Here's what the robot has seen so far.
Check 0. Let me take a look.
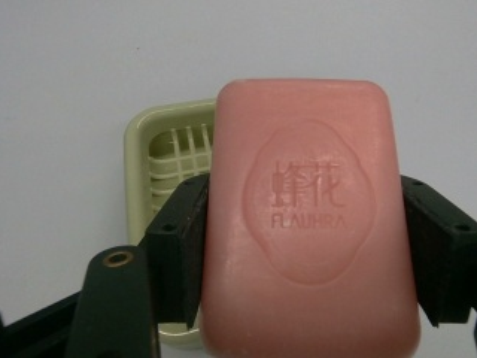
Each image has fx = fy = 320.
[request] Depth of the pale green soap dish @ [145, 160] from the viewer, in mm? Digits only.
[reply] 175
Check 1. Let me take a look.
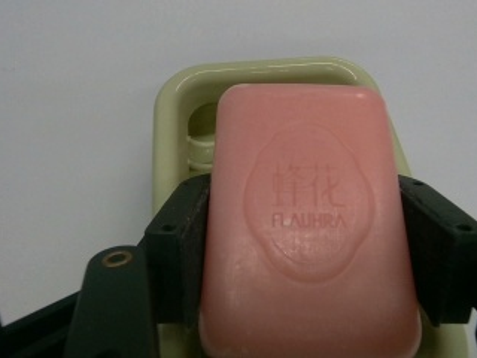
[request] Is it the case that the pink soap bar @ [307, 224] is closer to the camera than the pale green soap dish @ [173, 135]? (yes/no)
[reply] Yes
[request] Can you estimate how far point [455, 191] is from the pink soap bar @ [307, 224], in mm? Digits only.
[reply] 99
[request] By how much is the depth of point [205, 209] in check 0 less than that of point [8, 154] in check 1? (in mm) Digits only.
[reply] 65
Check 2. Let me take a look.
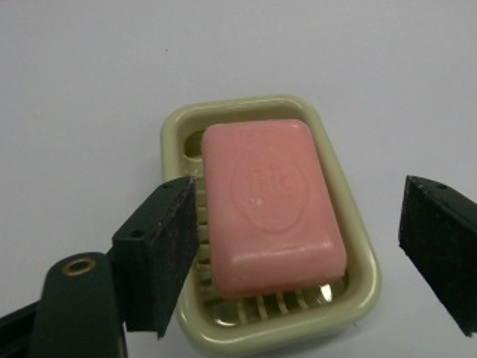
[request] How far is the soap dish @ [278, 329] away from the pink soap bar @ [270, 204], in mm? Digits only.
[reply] 46
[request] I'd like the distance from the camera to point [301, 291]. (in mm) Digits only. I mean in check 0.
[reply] 72
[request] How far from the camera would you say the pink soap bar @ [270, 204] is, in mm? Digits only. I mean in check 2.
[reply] 130
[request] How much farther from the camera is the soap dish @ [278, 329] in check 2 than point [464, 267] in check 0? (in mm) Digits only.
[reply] 54
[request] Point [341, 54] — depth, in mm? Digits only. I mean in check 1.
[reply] 168
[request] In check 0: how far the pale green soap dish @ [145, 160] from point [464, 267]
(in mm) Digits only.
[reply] 149
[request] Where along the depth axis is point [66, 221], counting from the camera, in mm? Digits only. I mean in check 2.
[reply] 178
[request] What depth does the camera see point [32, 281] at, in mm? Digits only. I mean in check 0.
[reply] 174
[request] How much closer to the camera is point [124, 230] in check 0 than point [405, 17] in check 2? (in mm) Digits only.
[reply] 84
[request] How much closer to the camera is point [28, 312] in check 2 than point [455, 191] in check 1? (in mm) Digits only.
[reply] 70
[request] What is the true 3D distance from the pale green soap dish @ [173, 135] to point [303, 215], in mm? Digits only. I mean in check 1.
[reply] 59
